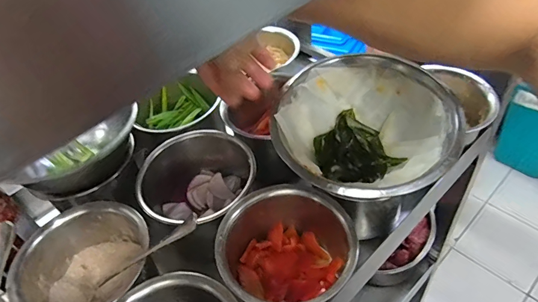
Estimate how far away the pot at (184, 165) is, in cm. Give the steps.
Endpoints: (136, 177), (254, 177)
Physical span: about 12.8 cm
Span in the image = 254 - 136 = 118 px
Focal length: about 390 px
Distance from the camera = focal length * physical span / span in the image = 390 * 12.8 / 118 = 42.3 cm
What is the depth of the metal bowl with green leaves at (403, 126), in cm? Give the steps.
Endpoints: (271, 126), (465, 126)
Physical span: about 18.6 cm
Span in the image = 465 - 271 = 194 px
Distance from the camera = focal length * physical span / span in the image = 390 * 18.6 / 194 = 37.4 cm
